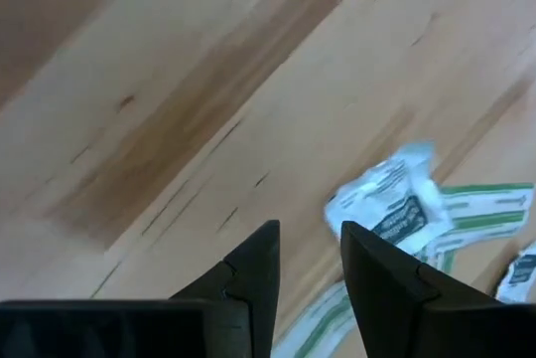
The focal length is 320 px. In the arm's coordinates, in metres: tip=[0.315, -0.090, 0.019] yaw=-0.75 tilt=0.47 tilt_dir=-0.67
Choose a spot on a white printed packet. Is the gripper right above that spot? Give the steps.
White printed packet: at (489, 208)
Spot straight below the gripper: (286, 218)
Error right in the image: about 0.124 m
Error up in the image: about -0.017 m (measured parallel to the ground, though from here the point appears above the landing spot)
Image right, in the arm's axes = (cos(yaw), sin(yaw)) = (cos(-0.75), sin(-0.75)) = (0.732, -0.682)
Image up, in the arm's axes = (-sin(yaw), cos(yaw)) = (0.682, 0.732)
Move = error right * image right + error up * image up = 0.124 * (0.732, -0.682) + (-0.017) * (0.682, 0.732) = (0.079, -0.097) m
Goal = tip + move = (0.315, -0.090) + (0.079, -0.097) = (0.394, -0.187) m
Distance to move = sqrt(0.079^2 + (-0.097)^2) = 0.125 m
Lined up (within 0.02 m)? 0.125 >= 0.02, so no
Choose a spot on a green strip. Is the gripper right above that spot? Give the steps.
Green strip: at (326, 323)
Spot straight below the gripper: (286, 218)
Error right in the image: about 0.023 m
Error up in the image: about -0.062 m
Image right, in the arm's axes = (cos(yaw), sin(yaw)) = (cos(-0.75), sin(-0.75)) = (0.732, -0.682)
Image up, in the arm's axes = (-sin(yaw), cos(yaw)) = (0.682, 0.732)
Move = error right * image right + error up * image up = 0.023 * (0.732, -0.682) + (-0.062) * (0.682, 0.732) = (-0.025, -0.061) m
Goal = tip + move = (0.315, -0.090) + (-0.025, -0.061) = (0.290, -0.151) m
Distance to move = sqrt((-0.025)^2 + (-0.061)^2) = 0.066 m
Lined up (within 0.02 m)? 0.066 >= 0.02, so no
